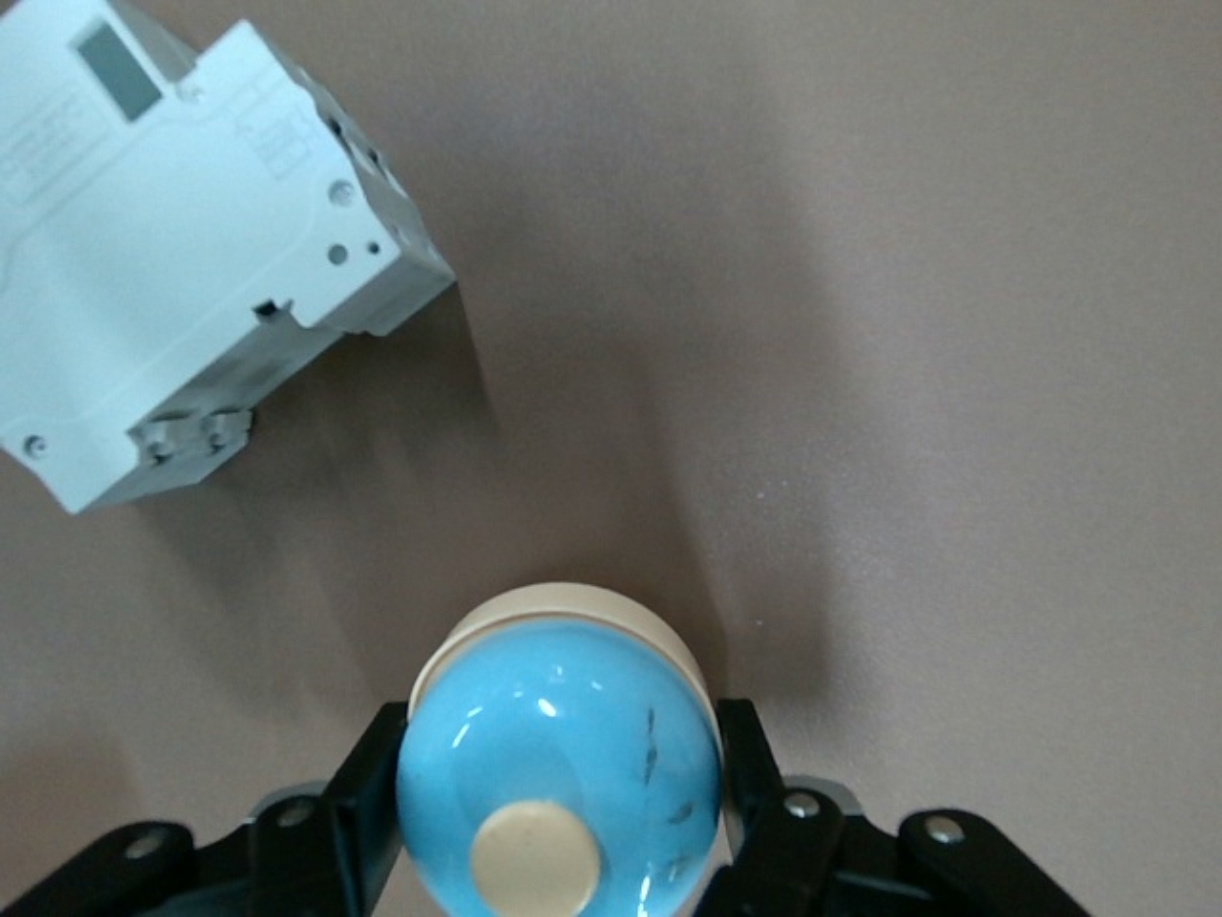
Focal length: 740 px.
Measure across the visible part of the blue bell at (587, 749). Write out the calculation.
Actual size ≈ 5.7 cm
Opposite edges: (401, 749), (722, 749)
Size in pixels = 722 - 401 = 321 px
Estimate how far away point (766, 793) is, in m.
0.117
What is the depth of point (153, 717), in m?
0.163
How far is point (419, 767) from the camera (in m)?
0.125
